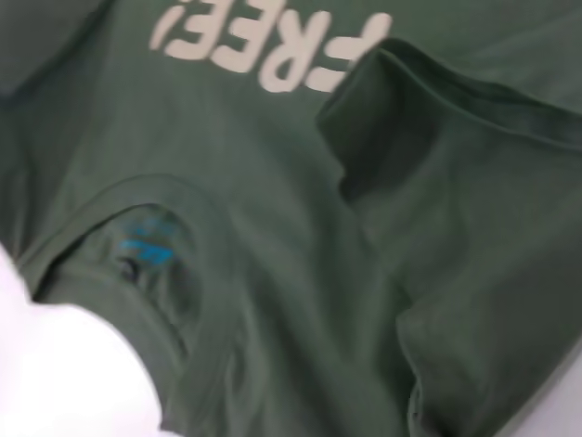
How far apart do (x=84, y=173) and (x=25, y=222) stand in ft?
0.201

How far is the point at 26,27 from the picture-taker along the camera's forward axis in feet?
1.574

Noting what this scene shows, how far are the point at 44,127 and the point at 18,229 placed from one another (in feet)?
0.276

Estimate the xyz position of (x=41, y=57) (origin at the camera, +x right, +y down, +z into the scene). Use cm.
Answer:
(-19.8, -12.7, 45.3)

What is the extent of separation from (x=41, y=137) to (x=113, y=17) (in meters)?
0.106

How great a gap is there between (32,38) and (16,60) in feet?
0.076

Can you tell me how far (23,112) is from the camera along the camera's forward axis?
452mm

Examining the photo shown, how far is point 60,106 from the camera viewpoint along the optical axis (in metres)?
0.434

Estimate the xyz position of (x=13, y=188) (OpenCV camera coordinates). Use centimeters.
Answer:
(-20.4, -2.2, 42.0)

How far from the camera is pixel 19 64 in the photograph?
18.37 inches

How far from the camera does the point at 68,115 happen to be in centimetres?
42.6

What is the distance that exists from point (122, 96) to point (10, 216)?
119 mm

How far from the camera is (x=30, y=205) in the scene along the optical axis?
0.408 metres

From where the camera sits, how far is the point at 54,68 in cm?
45.0

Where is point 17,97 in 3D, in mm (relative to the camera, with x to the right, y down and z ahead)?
(-219, -97, 457)

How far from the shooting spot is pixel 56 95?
44.1 centimetres

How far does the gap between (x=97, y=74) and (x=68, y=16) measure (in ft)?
0.244

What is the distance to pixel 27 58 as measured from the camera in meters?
0.463
